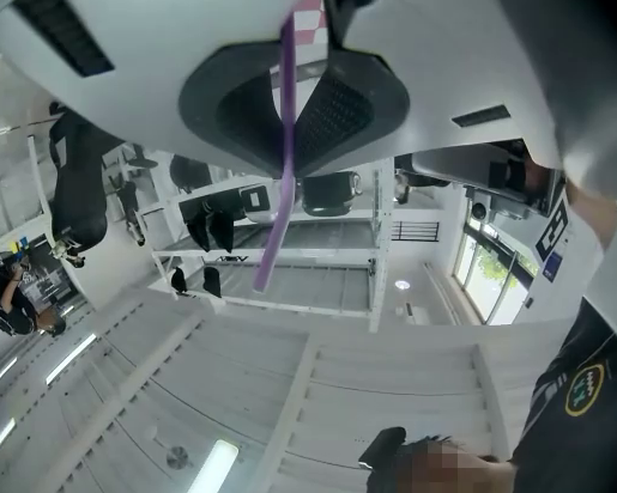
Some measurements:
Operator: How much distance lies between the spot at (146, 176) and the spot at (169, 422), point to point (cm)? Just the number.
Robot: 270.1
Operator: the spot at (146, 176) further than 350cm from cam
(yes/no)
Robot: no
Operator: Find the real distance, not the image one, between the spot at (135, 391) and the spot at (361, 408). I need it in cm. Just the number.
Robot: 263.2
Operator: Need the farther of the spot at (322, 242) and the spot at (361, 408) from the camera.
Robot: spot at (361, 408)
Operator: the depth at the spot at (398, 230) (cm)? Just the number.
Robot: 670.1
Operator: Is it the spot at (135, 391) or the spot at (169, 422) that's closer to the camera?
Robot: spot at (169, 422)
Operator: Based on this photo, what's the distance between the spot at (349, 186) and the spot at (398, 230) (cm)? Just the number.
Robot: 655.8
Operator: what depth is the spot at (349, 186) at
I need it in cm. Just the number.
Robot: 97.0
